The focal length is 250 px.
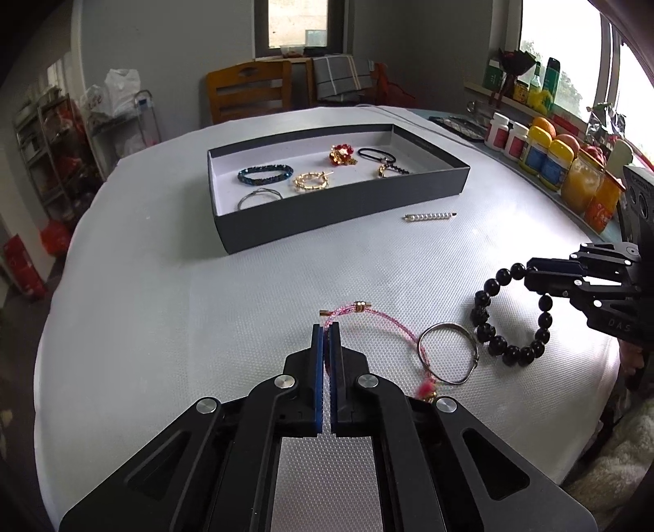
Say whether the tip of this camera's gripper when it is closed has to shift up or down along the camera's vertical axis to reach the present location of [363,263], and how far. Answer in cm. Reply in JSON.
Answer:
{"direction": "up", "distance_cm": 4.1}

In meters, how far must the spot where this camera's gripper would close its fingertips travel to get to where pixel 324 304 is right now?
0.05

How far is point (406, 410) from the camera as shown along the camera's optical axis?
0.203 ft

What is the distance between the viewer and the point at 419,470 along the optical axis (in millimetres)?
41

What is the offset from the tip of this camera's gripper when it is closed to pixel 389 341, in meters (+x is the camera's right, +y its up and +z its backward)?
(0.041, -0.011, -0.026)

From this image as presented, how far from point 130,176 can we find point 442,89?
132.8cm

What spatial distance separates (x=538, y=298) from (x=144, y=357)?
1.107ft

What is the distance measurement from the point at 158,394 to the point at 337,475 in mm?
121

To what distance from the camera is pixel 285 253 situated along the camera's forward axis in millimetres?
207

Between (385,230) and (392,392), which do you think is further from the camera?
(385,230)

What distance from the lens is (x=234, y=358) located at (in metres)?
0.15

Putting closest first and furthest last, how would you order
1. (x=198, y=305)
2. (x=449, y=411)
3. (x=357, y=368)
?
1. (x=449, y=411)
2. (x=357, y=368)
3. (x=198, y=305)

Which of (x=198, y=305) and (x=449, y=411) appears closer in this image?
(x=449, y=411)

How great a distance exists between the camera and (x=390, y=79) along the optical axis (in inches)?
42.43

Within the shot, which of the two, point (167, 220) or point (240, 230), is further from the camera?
point (167, 220)

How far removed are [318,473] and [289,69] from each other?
1311 millimetres

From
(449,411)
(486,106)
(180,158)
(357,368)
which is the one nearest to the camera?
(449,411)

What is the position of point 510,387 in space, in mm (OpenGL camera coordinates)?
(128, -81, -127)

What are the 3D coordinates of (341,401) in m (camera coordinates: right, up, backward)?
(0.005, -0.041, -0.071)

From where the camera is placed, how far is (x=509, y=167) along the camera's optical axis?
389 mm

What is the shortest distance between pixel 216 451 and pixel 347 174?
11.85 inches

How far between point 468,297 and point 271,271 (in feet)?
0.52

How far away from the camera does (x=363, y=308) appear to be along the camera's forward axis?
0.17 metres

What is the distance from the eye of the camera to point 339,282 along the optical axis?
18.9 cm

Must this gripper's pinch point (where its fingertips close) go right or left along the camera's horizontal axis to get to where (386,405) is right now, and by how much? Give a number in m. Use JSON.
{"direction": "right", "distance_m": 0.017}

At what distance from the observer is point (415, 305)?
0.17 m

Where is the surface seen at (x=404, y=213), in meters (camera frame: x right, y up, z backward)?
(0.081, 0.059, -0.249)
